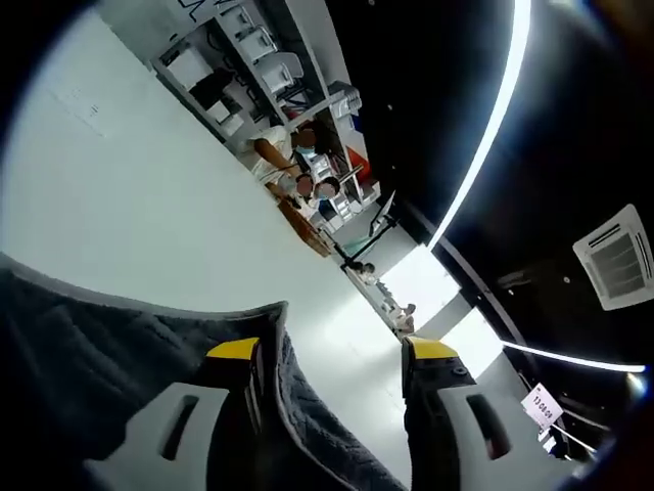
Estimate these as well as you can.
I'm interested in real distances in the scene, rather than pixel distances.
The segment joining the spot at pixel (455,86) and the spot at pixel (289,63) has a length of 1.7 meters.
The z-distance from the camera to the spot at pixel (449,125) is 2.1 meters.
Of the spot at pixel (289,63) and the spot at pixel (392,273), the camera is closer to the spot at pixel (289,63).
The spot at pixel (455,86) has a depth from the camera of 1.5 meters.
